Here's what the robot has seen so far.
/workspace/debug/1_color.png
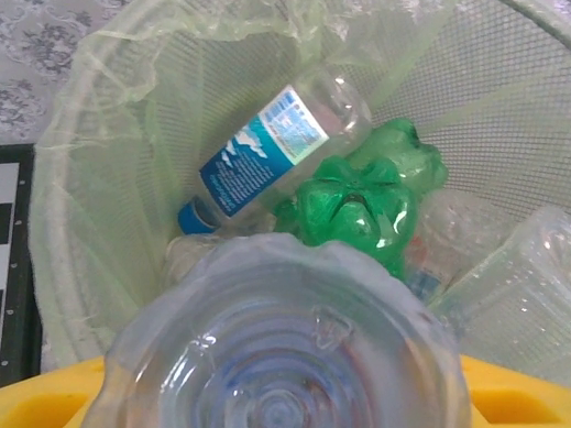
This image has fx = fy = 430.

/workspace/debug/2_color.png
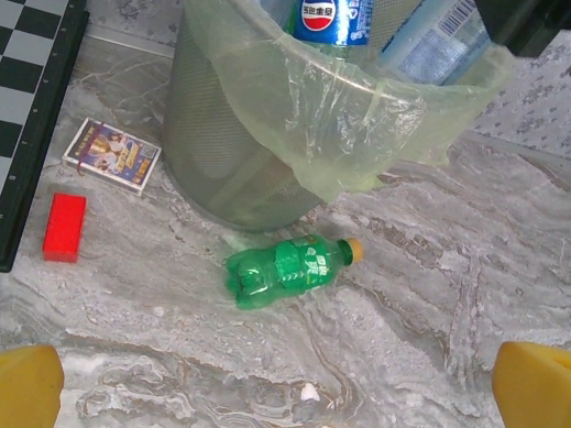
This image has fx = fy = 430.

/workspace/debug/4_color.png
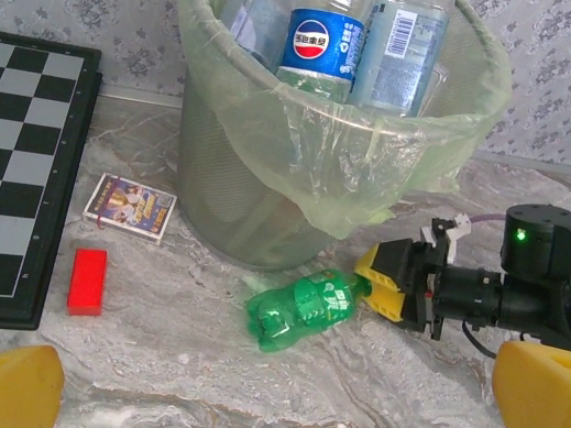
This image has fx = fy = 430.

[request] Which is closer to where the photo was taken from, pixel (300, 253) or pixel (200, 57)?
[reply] That's pixel (200, 57).
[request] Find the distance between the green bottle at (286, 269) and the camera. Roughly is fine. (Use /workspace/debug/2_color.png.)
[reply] About 0.44 meters.
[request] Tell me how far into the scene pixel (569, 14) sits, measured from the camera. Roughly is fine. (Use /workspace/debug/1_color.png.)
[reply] About 0.36 meters from the camera.
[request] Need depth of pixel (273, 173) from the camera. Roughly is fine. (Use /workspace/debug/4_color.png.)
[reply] Looks like 0.29 meters.
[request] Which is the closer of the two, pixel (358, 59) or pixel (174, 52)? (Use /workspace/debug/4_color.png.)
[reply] Pixel (358, 59) is in front.
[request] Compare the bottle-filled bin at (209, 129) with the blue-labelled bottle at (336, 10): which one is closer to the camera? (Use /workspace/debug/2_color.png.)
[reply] The blue-labelled bottle is in front.
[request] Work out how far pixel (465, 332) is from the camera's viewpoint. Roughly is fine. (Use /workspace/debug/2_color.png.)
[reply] Roughly 0.57 meters from the viewpoint.
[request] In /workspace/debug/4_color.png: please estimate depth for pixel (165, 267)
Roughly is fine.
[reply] The depth is 0.47 meters.
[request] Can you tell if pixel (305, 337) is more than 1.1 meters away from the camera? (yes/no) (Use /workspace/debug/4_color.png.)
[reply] no
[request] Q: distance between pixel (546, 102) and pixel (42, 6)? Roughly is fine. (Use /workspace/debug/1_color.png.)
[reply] Estimated: 0.31 meters.
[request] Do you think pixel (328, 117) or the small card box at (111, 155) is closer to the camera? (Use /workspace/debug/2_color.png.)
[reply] Going with pixel (328, 117).
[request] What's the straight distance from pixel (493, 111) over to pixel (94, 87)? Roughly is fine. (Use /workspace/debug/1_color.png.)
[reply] My estimate is 0.22 meters.
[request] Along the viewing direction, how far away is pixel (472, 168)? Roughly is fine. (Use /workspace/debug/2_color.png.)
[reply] It's 0.72 meters away.
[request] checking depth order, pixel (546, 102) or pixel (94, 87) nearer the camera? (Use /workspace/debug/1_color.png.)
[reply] It's pixel (94, 87).
